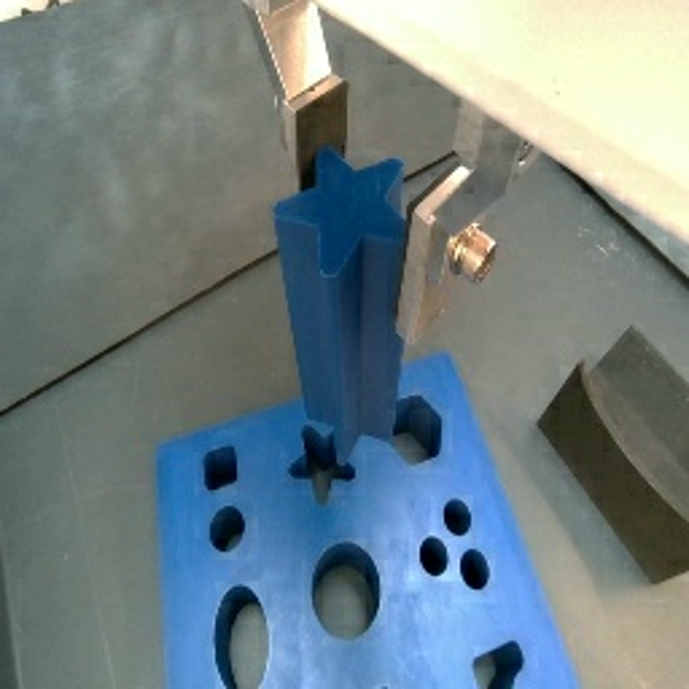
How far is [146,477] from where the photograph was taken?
13.37 inches

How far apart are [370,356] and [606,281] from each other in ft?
1.302

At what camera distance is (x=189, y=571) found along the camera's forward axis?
26.4cm

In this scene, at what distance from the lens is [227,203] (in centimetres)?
41.1

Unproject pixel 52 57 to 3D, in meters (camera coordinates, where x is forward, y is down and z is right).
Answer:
(0.338, -0.176, -0.230)

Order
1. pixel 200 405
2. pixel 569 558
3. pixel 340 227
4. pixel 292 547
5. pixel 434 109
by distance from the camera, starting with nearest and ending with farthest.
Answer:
1. pixel 340 227
2. pixel 292 547
3. pixel 569 558
4. pixel 200 405
5. pixel 434 109

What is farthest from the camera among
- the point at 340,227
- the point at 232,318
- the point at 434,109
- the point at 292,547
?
the point at 434,109

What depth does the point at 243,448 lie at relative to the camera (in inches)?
11.80

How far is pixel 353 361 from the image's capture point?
0.152 metres

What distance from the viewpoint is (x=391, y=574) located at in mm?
266

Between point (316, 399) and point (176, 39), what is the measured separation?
331 mm

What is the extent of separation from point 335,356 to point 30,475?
32.3 centimetres

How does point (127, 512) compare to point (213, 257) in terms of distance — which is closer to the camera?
point (127, 512)

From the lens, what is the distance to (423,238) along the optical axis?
107mm

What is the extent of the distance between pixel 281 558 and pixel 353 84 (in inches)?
14.22

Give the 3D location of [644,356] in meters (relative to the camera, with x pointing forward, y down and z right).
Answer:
(0.362, 0.006, 0.268)

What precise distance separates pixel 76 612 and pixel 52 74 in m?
0.315

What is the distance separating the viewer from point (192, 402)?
369mm

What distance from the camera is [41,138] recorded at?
0.342 m

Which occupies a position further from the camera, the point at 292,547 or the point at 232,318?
the point at 232,318

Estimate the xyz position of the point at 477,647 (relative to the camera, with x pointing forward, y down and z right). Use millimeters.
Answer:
(249, 134, 84)

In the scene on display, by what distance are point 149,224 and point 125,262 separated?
0.034 m
